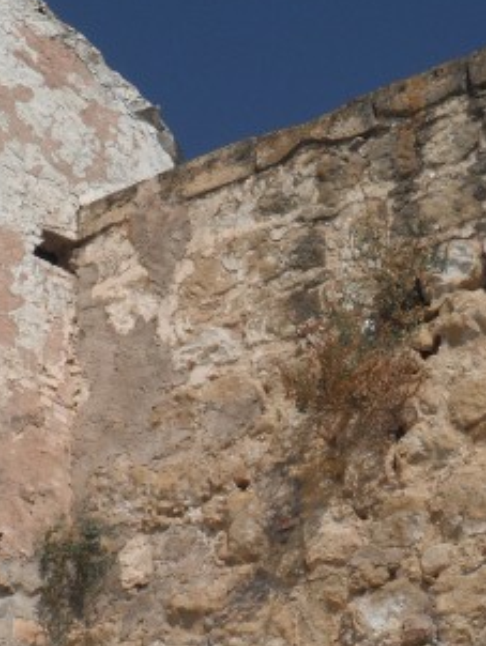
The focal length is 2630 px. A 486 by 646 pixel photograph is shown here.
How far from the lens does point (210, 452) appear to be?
11005 mm

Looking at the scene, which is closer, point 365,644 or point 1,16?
point 365,644

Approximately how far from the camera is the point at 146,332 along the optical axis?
11.6 m

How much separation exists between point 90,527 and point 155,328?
3.08 feet

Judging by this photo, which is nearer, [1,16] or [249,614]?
[249,614]

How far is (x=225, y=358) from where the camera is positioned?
11171 mm

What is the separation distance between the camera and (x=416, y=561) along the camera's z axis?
10.0 metres

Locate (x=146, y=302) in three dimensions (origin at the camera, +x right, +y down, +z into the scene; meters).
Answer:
(-0.42, -0.09, 11.62)

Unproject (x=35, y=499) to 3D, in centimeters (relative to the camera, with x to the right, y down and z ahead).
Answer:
(-89, 76, 1130)

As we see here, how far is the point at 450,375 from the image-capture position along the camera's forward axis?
407 inches

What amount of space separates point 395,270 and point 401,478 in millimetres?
918

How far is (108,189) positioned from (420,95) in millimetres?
1906

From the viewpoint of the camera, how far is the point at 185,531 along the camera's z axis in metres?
10.9

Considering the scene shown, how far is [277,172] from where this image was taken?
37.3ft

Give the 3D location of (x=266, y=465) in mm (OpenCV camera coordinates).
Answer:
(96, 582, 10766)

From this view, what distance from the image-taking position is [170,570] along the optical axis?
427 inches

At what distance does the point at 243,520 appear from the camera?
10.7m

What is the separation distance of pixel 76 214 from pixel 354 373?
2.09 m

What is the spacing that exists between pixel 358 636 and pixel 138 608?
1.19 m

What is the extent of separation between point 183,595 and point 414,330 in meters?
1.44
